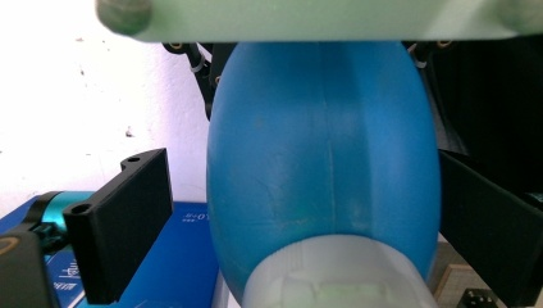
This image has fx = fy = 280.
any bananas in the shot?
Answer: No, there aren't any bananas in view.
Distance from the bottle seen at (320, 159) to pixel (13, 100)? Use a full sentence.
Answer: The distance separating pixel (13, 100) and the bottle seen at (320, 159) is roughly 37.8 cm.
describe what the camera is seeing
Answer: A rounded blue container with a whitish cap sits between two black gripper jaws, with a pale wall and a flat blue item with white print behind it on the left.
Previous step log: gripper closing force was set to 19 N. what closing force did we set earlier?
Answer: 19 N
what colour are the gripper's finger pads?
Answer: They're black.
Estimate depth: pixel (264, 204). Use a full sentence.
Answer: Pixel (264, 204) is at a depth of 6.7 cm.
Of pixel (259, 245) and pixel (44, 182), which lies nearer to the camera? Use a full sentence.
Answer: When pixel (259, 245) and pixel (44, 182) are compared by distance to the camera, the closer is pixel (259, 245).
Say the depth of the bottle seen at (320, 159). Use a full sentence.
Answer: Looking through the camera, the bottle seen at (320, 159) is about 5.2 cm away.
